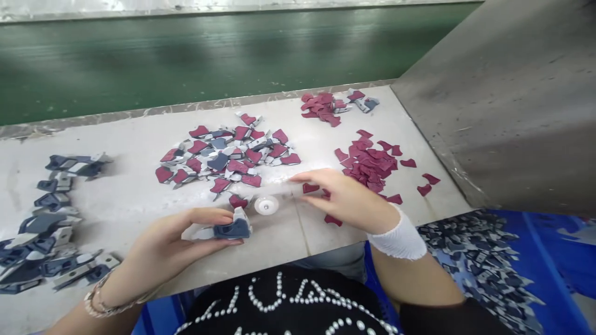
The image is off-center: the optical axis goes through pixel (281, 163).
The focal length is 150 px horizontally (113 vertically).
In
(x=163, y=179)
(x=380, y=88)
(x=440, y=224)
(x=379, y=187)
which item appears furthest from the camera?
(x=440, y=224)

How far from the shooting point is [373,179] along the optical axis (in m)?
0.28

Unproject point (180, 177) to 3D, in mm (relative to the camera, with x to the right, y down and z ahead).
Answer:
(-169, 31, 243)

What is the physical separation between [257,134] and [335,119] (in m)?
0.18

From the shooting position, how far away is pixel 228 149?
0.784 ft

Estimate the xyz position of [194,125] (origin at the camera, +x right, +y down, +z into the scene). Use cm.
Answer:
(-17.8, -10.3, 29.6)

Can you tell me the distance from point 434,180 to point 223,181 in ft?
1.40

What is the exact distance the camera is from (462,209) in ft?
0.96

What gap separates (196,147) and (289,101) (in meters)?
0.24

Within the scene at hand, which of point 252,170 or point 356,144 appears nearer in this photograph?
point 252,170

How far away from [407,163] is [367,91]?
0.25m

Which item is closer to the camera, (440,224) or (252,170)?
(252,170)

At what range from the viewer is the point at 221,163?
24.0 cm

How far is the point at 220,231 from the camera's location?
0.16m

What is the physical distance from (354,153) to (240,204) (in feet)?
0.85

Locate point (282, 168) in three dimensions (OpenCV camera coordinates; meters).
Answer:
(0.000, 0.013, 0.284)

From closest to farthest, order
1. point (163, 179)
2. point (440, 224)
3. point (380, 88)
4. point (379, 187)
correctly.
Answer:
point (163, 179) → point (379, 187) → point (380, 88) → point (440, 224)

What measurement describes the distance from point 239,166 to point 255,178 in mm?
38

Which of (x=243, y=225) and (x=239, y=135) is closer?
(x=243, y=225)

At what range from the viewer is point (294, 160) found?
0.28m

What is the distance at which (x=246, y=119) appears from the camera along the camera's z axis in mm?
294

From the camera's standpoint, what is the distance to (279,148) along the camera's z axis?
28.2 centimetres

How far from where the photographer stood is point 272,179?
0.28m
